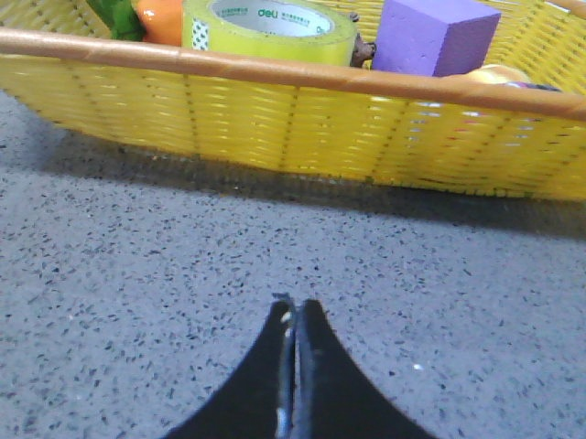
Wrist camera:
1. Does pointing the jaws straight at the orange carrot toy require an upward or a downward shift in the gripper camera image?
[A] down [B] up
B
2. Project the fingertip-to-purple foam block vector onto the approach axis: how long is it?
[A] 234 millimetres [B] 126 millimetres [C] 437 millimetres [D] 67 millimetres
A
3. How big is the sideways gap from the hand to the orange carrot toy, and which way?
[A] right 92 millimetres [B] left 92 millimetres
B
